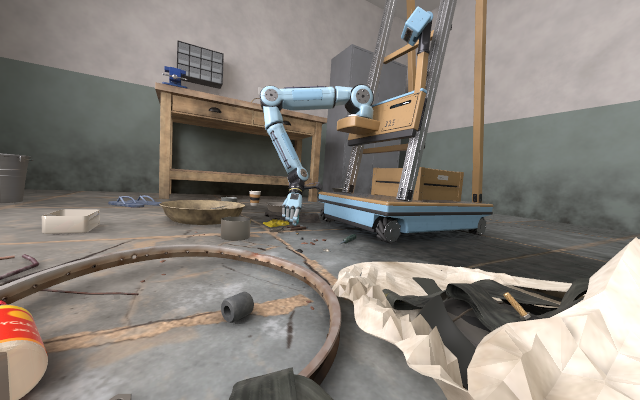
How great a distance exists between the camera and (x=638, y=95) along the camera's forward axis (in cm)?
190.2

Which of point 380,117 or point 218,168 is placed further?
point 218,168

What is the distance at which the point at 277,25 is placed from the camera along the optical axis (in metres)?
2.868

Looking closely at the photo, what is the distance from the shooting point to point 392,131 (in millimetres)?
1139

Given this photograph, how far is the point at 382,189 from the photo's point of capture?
140.7 cm

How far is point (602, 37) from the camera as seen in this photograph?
207.2cm

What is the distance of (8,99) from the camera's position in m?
1.941

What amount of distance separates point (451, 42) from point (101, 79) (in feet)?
12.735

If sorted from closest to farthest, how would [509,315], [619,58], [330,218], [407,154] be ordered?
[509,315], [407,154], [330,218], [619,58]

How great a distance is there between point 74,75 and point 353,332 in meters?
2.992

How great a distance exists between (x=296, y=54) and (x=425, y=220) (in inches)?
108.93

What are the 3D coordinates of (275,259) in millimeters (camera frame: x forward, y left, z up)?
(635, 113, -151)

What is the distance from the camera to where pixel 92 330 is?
1.171 feet

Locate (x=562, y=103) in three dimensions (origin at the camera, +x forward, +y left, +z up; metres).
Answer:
(2.282, -2.206, 0.878)

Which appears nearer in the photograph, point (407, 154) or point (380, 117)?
point (407, 154)

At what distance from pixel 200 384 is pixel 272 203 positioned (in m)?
1.569

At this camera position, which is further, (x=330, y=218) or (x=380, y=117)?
(x=330, y=218)

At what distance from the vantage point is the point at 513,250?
103.8cm

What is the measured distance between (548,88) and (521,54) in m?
0.486

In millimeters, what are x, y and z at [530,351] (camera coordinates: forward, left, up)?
(197, -165, -119)

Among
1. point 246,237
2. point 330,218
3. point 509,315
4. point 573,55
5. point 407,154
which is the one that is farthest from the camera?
point 573,55

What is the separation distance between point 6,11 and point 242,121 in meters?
1.851

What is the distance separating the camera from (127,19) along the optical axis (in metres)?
2.232
